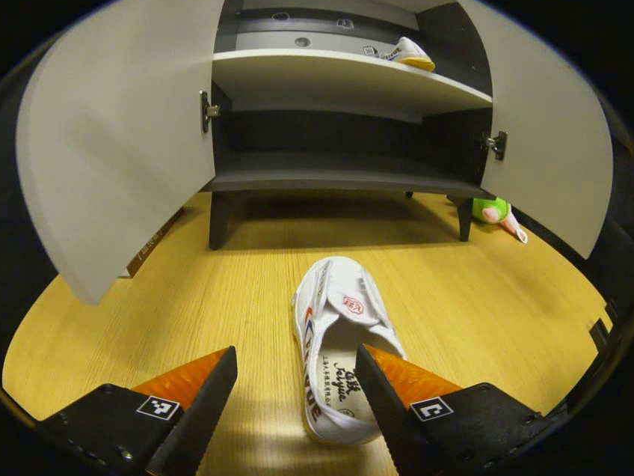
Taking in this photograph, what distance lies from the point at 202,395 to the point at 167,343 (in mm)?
151

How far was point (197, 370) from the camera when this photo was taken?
9.9cm

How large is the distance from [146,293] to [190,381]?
0.22 meters

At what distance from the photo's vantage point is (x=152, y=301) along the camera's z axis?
232 millimetres

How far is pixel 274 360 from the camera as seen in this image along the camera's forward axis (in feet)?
0.60

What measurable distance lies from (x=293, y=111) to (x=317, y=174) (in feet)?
0.80

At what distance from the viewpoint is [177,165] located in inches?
6.99

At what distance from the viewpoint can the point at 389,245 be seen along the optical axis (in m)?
0.37

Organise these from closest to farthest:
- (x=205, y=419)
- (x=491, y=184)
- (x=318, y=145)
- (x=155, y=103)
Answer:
(x=205, y=419), (x=155, y=103), (x=491, y=184), (x=318, y=145)

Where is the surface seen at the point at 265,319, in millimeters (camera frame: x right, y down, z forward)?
(-52, 94, 228)

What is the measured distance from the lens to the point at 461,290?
27.0 cm

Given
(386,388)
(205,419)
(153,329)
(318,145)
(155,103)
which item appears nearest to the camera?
(205,419)

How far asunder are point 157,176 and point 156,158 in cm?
1.6

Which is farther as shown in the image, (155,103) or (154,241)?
(154,241)

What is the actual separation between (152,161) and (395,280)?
0.30 meters

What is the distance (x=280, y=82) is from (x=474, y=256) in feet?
1.47

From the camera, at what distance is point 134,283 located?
25.4cm

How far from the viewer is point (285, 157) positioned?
1.317 ft

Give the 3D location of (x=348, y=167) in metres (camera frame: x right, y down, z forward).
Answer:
(0.049, -0.124, 0.353)

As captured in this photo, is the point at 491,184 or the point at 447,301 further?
the point at 491,184

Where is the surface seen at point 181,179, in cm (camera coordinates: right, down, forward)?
(-12.3, -6.2, 18.8)

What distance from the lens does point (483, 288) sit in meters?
0.27
